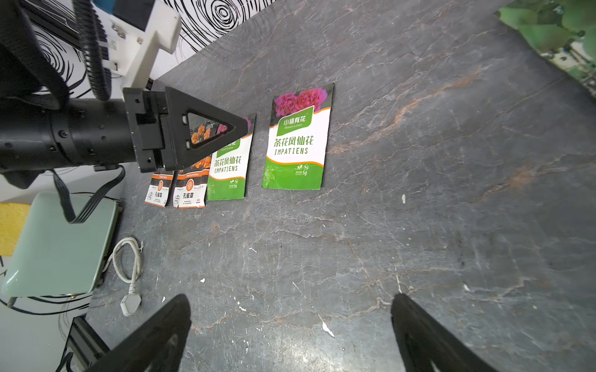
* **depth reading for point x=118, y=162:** 20.1 cm
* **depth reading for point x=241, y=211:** 33.5 cm
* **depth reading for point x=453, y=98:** 20.8 cm
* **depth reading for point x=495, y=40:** 20.1 cm
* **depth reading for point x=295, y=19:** 37.6 cm
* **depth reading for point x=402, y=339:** 8.8 cm
